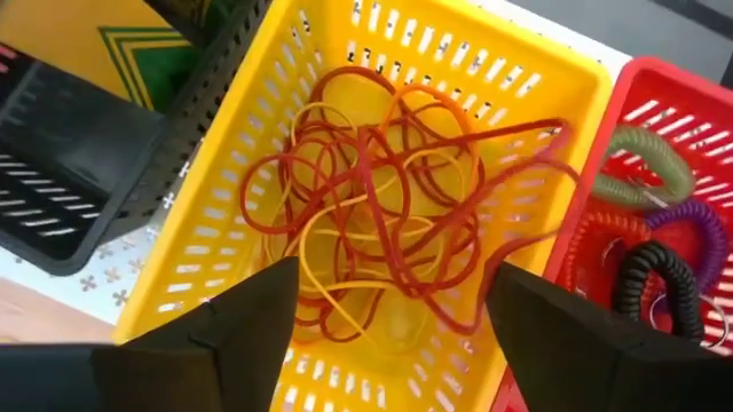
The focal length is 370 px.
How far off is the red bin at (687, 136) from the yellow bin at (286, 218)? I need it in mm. 162 mm
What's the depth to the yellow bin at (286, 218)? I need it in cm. 15.9 cm
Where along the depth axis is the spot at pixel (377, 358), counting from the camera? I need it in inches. 6.3 in
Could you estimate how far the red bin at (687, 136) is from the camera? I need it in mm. 141 mm
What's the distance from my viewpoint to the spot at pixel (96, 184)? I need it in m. 0.164 m
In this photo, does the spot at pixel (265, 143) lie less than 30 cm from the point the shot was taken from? Yes
